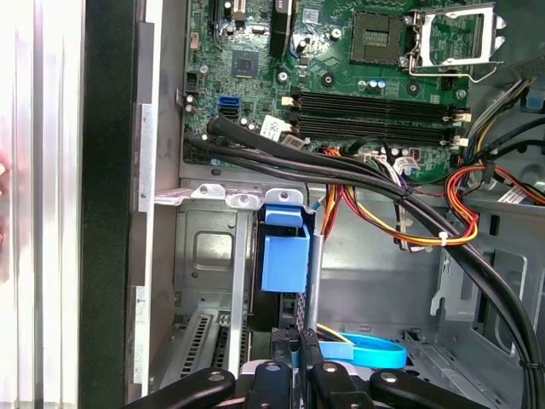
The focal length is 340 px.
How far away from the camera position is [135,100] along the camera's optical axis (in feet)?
0.440

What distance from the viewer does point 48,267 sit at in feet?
1.019

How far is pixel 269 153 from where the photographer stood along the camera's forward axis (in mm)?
223

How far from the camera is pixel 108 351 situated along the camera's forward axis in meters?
0.139

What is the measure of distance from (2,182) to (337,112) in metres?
0.304

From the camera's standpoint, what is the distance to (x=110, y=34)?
0.128 m

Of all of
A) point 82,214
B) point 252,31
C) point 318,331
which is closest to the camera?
point 82,214

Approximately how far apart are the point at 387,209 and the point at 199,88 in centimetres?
20.1

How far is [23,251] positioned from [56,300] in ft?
0.177

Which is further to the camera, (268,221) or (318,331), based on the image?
(318,331)

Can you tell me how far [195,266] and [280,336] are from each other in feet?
0.561

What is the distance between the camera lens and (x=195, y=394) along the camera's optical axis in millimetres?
94

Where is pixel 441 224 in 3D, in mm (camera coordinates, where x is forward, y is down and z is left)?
(227, 11, -114)

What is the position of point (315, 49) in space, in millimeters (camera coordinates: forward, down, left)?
(285, -135, -37)

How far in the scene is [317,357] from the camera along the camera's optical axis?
0.405 feet

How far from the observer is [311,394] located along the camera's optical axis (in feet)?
0.354

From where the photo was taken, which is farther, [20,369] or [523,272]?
[20,369]

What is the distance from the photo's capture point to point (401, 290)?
1.073 ft

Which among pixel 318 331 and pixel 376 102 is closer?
pixel 318 331

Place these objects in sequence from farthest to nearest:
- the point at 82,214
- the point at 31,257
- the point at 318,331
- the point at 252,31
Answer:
the point at 31,257 → the point at 252,31 → the point at 318,331 → the point at 82,214

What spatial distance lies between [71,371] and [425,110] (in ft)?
1.338

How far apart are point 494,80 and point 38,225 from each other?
43.0cm

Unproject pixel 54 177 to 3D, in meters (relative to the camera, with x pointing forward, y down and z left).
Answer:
(0.303, -0.028, 0.199)
